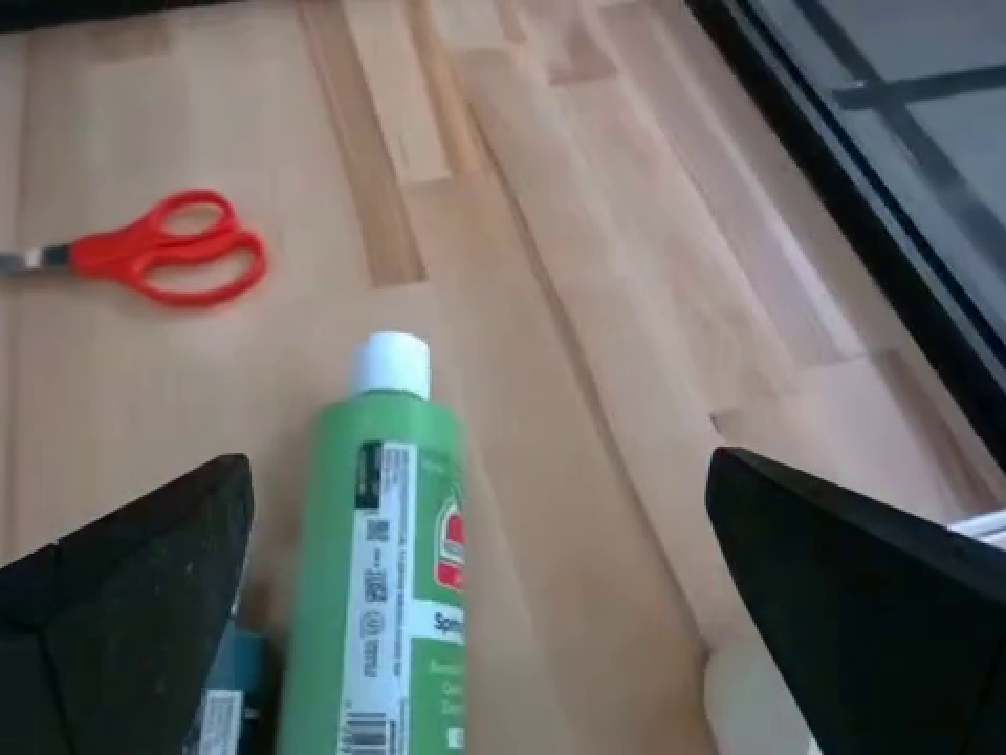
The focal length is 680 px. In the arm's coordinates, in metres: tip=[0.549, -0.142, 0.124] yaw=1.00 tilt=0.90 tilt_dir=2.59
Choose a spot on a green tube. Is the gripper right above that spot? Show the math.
Green tube: pixel (380, 571)
Where the gripper would land: (478, 641)
Error right in the image ~ -0.027 m
Error up in the image ~ 0.010 m
Image right, in the arm's axes = (cos(yaw), sin(yaw)) = (cos(1.00), sin(1.00)) = (0.540, 0.841)
Image up, in the arm's axes = (-sin(yaw), cos(yaw)) = (-0.841, 0.540)
Move = error right * image right + error up * image up = -0.027 * (0.540, 0.841) + 0.010 * (-0.841, 0.540) = (-0.023, -0.017) m
New position = tip + move = (0.549, -0.142) + (-0.023, -0.017) = (0.526, -0.159) m
Length of the move = sqrt((-0.023)**2 + (-0.017)**2) = 0.029 m
Lined up (within 0.02 m)? 0.029 >= 0.02, so no
